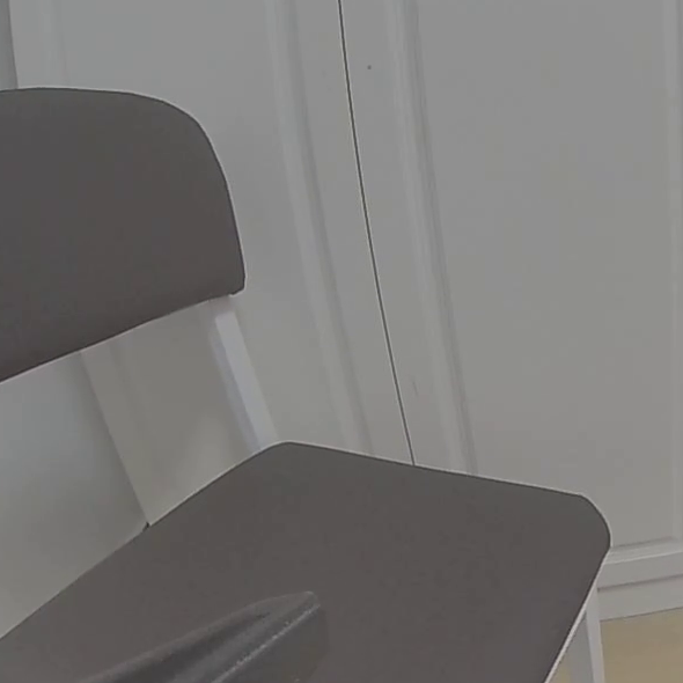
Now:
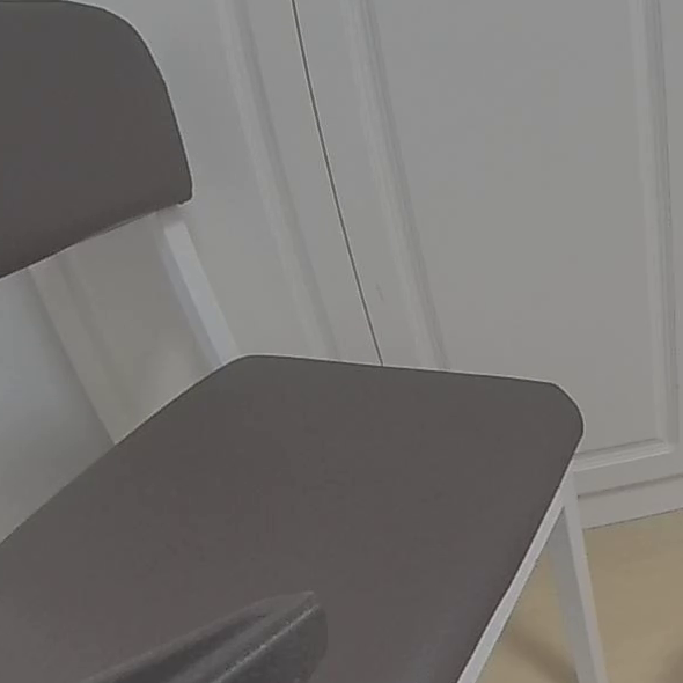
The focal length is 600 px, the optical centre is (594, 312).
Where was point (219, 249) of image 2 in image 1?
[264, 338]
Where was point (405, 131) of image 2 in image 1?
[450, 239]
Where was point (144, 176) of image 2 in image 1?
[199, 267]
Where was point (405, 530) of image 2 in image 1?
[444, 635]
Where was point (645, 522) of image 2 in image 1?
[657, 617]
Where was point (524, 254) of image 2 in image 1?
[556, 359]
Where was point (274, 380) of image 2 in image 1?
[314, 471]
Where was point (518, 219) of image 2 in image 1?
[551, 326]
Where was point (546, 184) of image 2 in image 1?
[581, 295]
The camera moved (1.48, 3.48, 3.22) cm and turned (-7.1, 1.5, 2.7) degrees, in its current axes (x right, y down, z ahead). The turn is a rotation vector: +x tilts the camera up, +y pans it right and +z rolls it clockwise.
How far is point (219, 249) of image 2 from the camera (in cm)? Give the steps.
Same point in image 1: (264, 338)
Lens distortion: too large to triangulate
Depth ≈ 58.0 cm
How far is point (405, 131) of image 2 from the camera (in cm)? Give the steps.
Same point in image 1: (450, 239)
Lens distortion: too large to triangulate
Depth ≈ 57.0 cm
